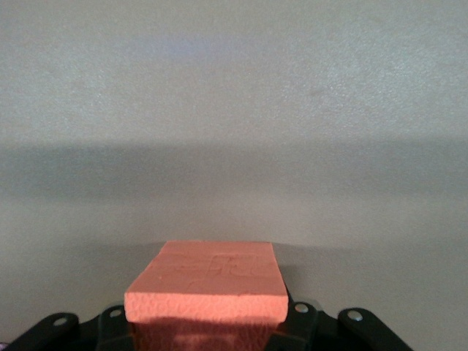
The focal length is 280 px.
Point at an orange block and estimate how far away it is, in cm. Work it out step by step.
Position in the image: (207, 295)
Opposite edges: (125, 296), (287, 296)
Span in pixels = 287 - 125 = 162 px
Physical span ≈ 5.9 cm
Depth = focal length × physical span / span in pixels = 280 × 5.9 / 162 = 10.2 cm
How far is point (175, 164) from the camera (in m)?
0.151
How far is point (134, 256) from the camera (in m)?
0.162
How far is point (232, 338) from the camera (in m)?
0.104
